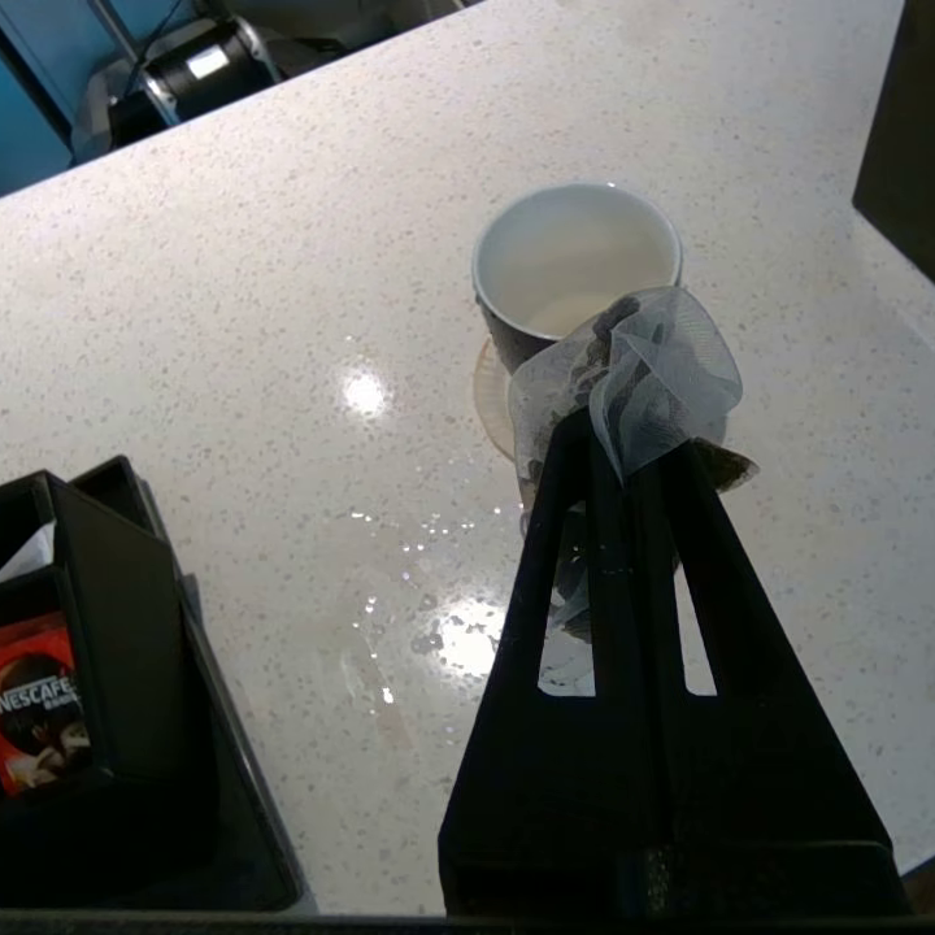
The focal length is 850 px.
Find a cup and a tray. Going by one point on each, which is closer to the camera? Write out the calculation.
Cup: pixel (578, 265), depth ≈ 38.5 cm
Tray: pixel (103, 727), depth ≈ 30.5 cm
Comparison: 30.5 < 38.5
Closer to the camera: tray
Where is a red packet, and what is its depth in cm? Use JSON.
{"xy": [18, 700], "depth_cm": 33.6}
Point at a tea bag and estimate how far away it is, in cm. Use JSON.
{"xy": [643, 370], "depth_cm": 13.0}
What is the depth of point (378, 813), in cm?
36.1
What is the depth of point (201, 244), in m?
0.520
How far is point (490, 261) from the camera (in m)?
0.377
